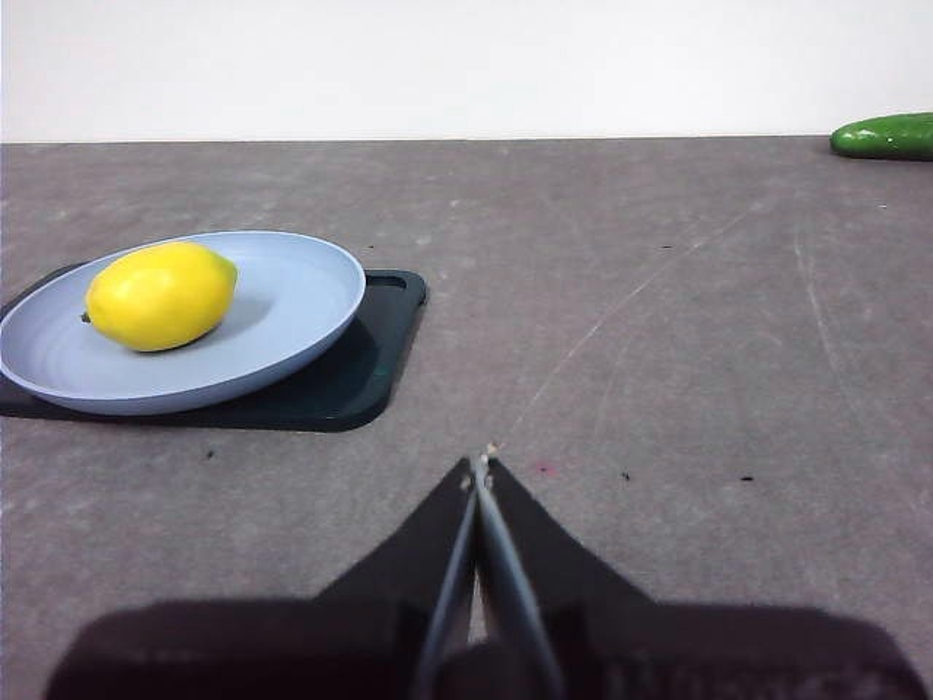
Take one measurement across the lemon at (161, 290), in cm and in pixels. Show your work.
Physical size: about 5.6 cm
Edge pixels: (148, 246), (177, 346)
Size in the image = sqrt((177 - 148)^2 + (346 - 246)^2) = 104 px
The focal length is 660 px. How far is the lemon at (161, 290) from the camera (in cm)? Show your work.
Depth = focal length * physical size / size in the image = 660 * 5.6 / 104 = 35.5 cm
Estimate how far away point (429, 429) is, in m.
0.332
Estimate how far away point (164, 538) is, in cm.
27.9
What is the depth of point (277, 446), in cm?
32.5
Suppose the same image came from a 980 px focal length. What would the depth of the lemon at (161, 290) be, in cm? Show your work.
Depth = focal length * physical size / size in the image = 980 * 5.6 / 104 = 52.8 cm
